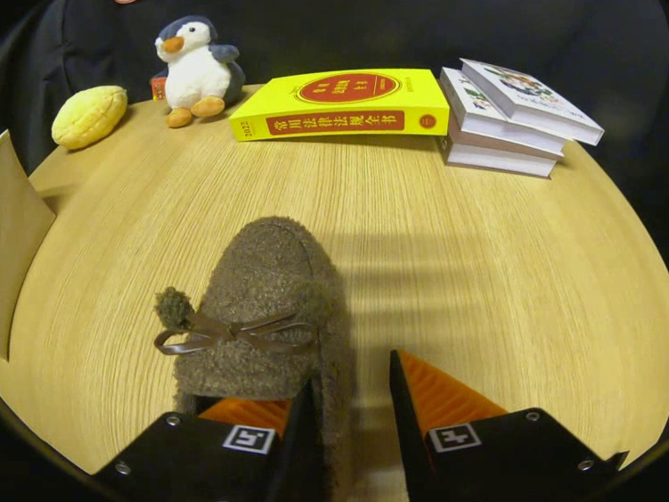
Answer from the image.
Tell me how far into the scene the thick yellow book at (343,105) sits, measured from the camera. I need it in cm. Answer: 29.2 cm.
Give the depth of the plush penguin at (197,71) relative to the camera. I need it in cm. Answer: 32.8 cm.
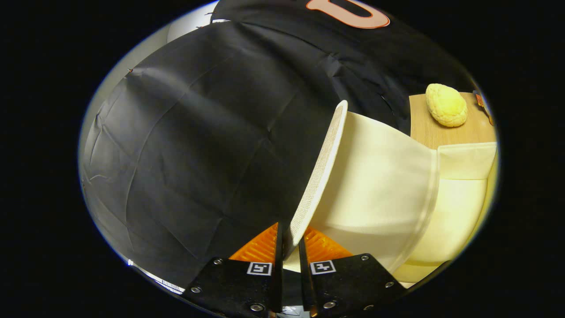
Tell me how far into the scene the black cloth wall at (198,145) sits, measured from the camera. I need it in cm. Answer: 45.3 cm.
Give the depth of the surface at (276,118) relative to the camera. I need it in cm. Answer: 55.0 cm.
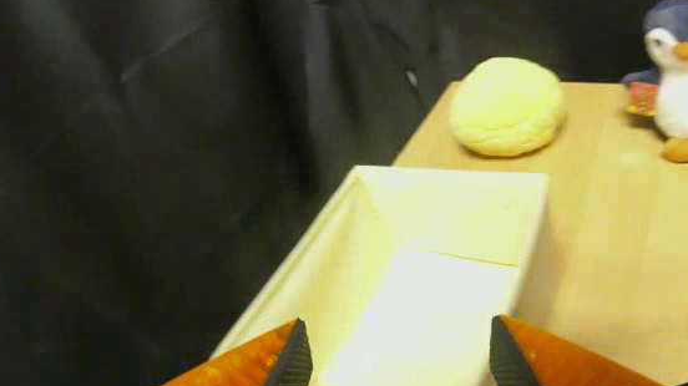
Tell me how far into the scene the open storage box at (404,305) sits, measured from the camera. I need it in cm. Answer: 43.8 cm.
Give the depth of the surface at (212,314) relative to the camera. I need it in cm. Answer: 71.6 cm.
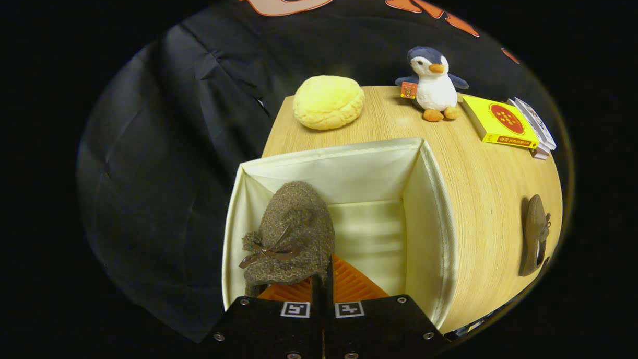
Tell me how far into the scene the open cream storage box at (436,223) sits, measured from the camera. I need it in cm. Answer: 11.7 cm.
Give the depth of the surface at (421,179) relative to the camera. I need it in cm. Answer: 15.3 cm.
